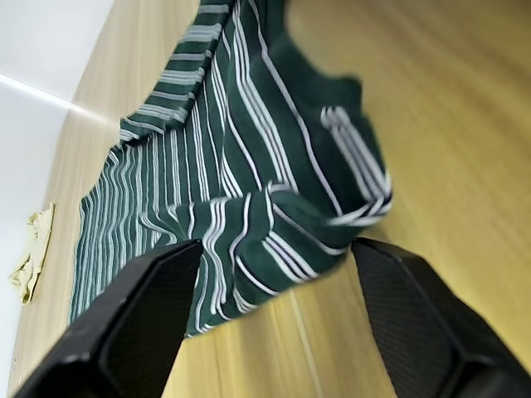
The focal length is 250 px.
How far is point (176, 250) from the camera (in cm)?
7.9
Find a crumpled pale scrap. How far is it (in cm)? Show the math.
Position in the image: (29, 253)
Edges: (20, 292), (46, 209)
Size in the image = √((46 − 20)² + (292 − 209)²) = 87 px
Real size ≈ 19.9 cm
Distance = focal length × real size ÷ size in the image = 250 × 19.9 ÷ 87 = 57.2 cm
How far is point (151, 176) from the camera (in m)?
0.25
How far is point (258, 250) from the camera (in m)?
0.13
